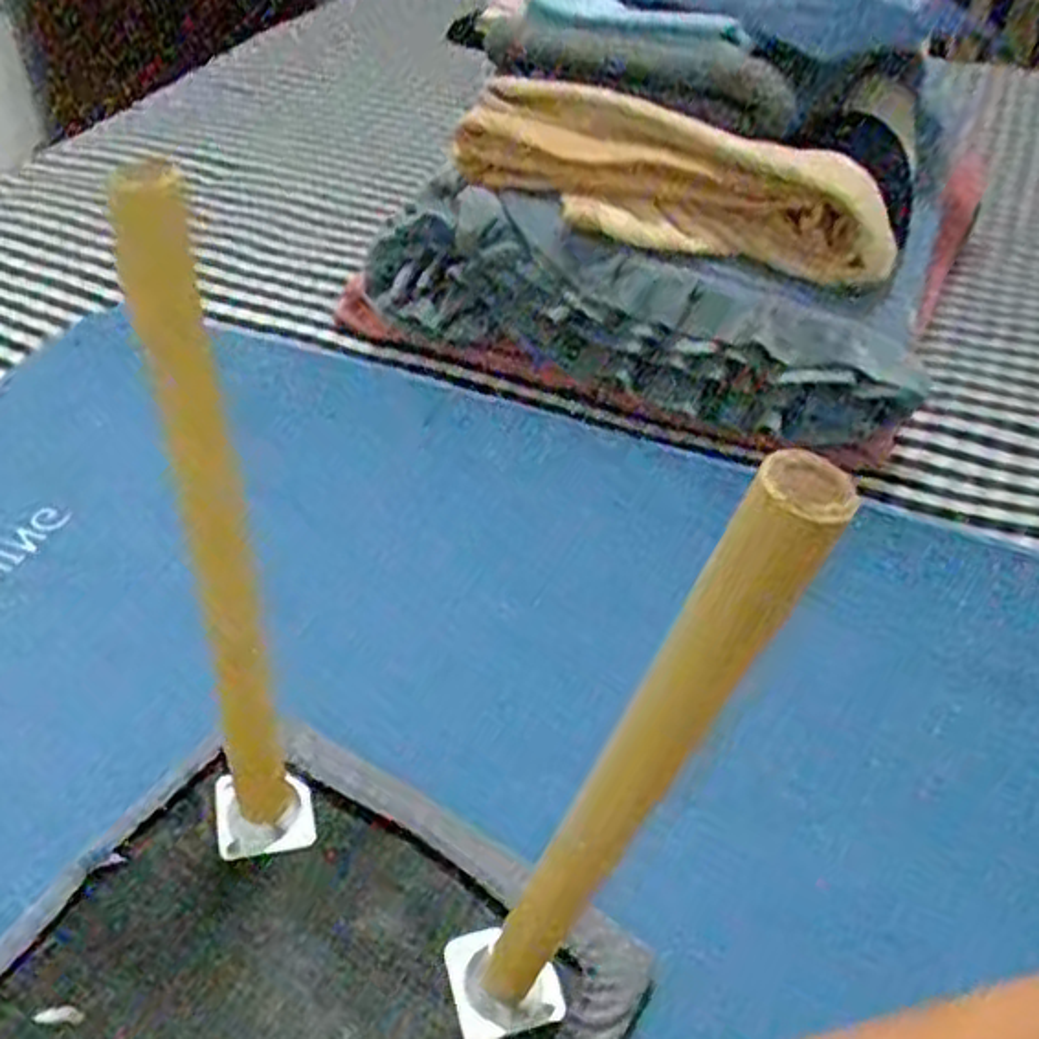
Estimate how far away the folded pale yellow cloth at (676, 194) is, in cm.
80.7
